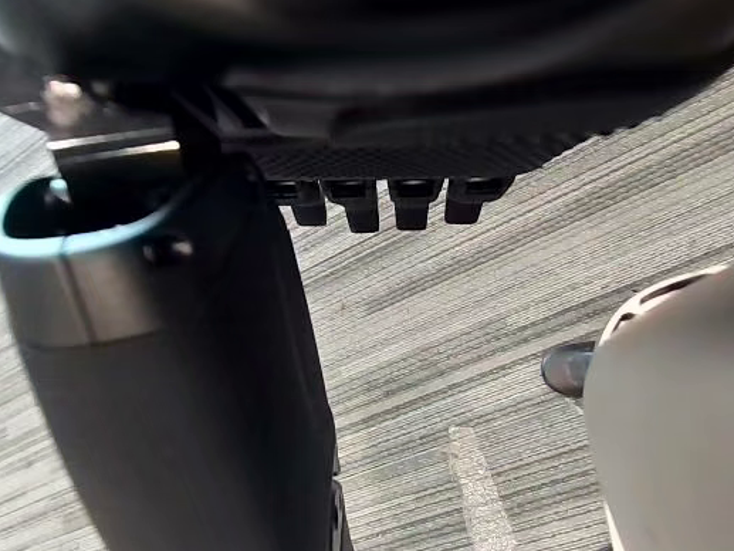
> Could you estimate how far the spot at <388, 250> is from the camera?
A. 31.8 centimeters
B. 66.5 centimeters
B
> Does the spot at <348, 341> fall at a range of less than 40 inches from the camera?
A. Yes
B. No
A
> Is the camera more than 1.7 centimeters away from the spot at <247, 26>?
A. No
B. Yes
B
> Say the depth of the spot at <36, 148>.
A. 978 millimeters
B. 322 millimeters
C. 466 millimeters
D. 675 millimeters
A
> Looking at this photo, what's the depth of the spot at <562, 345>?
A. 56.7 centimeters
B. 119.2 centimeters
A
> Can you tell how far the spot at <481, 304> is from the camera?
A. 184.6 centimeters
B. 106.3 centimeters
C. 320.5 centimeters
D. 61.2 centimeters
D
